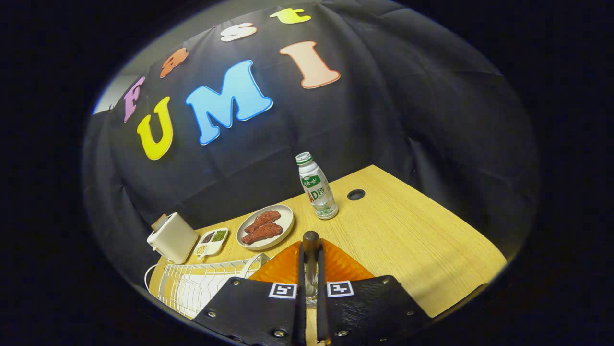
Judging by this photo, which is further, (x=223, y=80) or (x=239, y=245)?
(x=223, y=80)

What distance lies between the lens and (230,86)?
0.47 meters

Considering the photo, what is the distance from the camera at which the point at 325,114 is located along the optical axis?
0.55 metres

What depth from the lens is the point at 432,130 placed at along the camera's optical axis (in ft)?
1.56

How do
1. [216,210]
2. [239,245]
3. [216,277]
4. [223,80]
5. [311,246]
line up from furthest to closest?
1. [216,210]
2. [223,80]
3. [239,245]
4. [216,277]
5. [311,246]

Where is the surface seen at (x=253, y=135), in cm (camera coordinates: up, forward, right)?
(18.9, 54.8, -22.1)

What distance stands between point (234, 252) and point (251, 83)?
683 mm

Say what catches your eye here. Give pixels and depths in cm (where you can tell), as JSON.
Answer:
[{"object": "white dish rack", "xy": [201, 286]}, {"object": "meat dish", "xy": [265, 227], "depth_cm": 42.8}, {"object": "spoon", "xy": [311, 250], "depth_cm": 11.3}, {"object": "table", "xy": [407, 235], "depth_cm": 23.8}]

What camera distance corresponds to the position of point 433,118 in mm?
437

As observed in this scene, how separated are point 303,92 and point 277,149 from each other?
0.28 m

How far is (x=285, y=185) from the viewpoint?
2.040 ft

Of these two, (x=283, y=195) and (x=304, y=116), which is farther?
(x=283, y=195)

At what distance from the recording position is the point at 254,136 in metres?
0.55

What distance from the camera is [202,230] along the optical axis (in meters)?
0.57

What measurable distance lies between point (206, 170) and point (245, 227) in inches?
13.33

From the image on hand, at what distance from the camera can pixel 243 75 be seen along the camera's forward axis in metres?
0.46

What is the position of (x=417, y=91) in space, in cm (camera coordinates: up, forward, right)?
(40.4, 42.7, 42.3)

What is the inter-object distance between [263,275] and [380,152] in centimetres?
68.1
